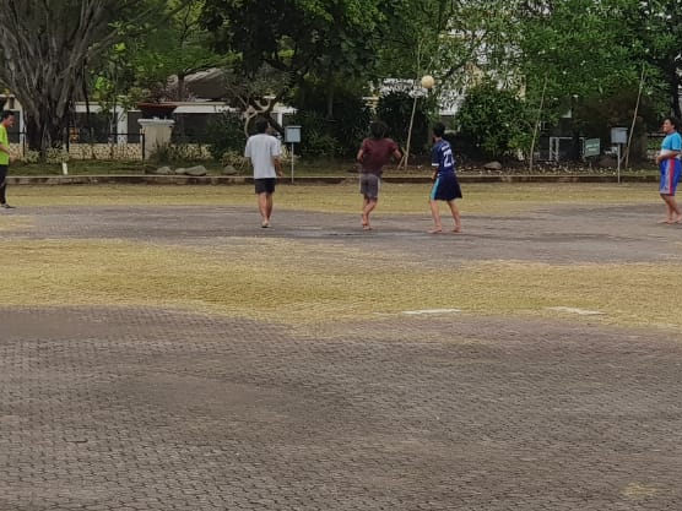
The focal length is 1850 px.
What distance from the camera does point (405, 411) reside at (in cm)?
1042

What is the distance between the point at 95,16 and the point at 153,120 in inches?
747

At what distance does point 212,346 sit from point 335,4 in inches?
1383

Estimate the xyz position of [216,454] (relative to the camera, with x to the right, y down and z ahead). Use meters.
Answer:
(-0.61, 0.97, 9.09)

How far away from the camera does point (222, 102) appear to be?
2173 inches

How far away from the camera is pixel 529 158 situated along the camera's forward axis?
168 ft

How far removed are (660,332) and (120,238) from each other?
37.9ft

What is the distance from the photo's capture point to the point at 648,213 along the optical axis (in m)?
33.1

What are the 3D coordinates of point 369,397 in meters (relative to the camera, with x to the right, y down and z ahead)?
(0.17, 0.83, 10.90)

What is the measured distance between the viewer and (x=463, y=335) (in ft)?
46.1

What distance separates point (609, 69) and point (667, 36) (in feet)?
7.52

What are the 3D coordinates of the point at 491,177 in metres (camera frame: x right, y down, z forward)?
(3.93, -2.06, 48.36)

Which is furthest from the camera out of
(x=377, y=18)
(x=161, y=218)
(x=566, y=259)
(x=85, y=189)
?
(x=377, y=18)

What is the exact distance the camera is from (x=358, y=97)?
5113cm

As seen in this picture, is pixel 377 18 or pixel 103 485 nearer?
pixel 103 485

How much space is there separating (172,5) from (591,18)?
1222cm

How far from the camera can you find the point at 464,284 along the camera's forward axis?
60.3ft

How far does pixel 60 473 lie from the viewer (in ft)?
28.0

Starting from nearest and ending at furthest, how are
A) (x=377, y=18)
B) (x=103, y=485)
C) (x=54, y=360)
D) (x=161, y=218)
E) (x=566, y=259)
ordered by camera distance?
(x=103, y=485) → (x=54, y=360) → (x=566, y=259) → (x=161, y=218) → (x=377, y=18)

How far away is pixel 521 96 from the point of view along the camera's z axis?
179ft

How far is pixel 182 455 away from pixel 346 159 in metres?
42.0

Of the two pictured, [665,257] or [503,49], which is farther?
[503,49]
